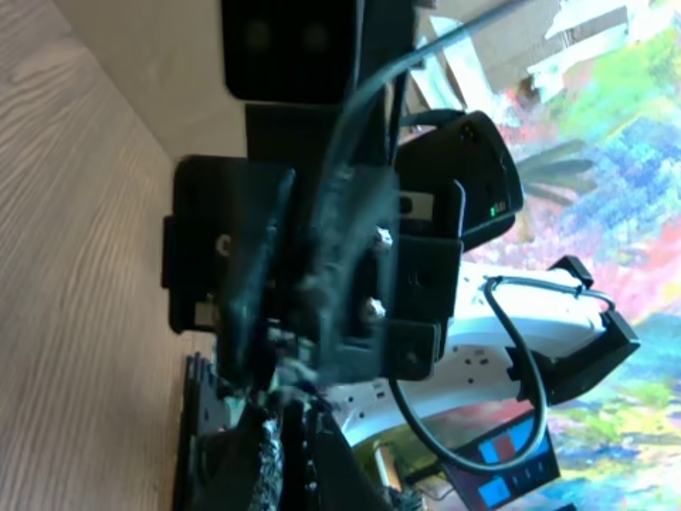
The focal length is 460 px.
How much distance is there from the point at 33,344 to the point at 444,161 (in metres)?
0.36

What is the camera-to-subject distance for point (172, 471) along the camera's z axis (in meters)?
0.47

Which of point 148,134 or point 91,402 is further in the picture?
point 148,134

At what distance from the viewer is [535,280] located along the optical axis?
389mm

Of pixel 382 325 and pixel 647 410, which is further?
pixel 647 410

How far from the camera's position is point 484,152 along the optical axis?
0.728 feet

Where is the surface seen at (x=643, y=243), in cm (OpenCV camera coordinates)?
(79.2, -3.2, 127.9)

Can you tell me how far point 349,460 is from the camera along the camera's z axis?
6.7 centimetres

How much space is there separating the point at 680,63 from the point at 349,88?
1102mm

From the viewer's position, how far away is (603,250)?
4.159ft

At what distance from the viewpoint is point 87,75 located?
0.66 metres

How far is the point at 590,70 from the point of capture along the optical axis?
92.9cm

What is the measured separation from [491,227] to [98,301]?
40.9cm

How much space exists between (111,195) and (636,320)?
1532 mm

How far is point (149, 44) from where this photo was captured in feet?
2.36

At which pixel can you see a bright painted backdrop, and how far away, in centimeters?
(666, 169), 113.0 centimeters

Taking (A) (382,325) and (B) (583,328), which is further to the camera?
(B) (583,328)

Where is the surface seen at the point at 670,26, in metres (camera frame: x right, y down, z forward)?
(0.609, -0.425, 0.907)
